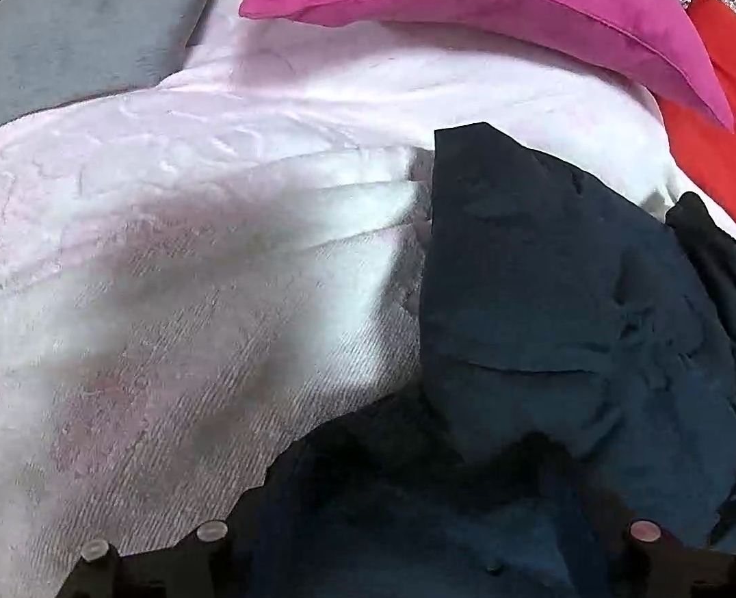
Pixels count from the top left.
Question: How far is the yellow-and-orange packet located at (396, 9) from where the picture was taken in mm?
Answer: yellow-and-orange packet not visible

Question: Locate a pale bedspread and estimate the distance from the camera (mm).
Answer: (151, 255), 162 mm

Question: What distance separates the surface at (548, 72) from the surface at (208, 349) in mm?
Answer: 299 mm

Question: The surface at (285, 9) to the surface at (547, 407), how far in mm?
Answer: 211 mm

